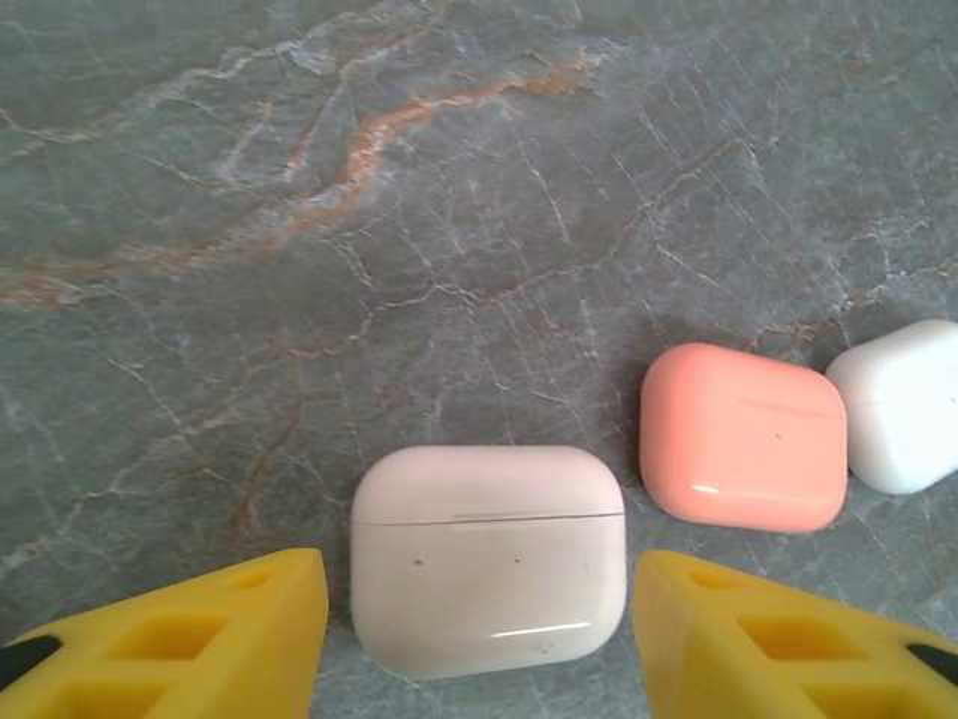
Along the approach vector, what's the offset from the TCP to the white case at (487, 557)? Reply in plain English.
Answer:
The approach depth from the fingertips to the white case at (487, 557) is about 16 millimetres.
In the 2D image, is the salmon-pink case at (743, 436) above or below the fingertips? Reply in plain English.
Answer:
In the 2D image, the salmon-pink case at (743, 436) is above the fingertips.
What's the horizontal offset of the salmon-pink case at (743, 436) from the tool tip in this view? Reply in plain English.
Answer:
To be in line with the salmon-pink case at (743, 436), the fingertips should slide 64 millimetres to the right.
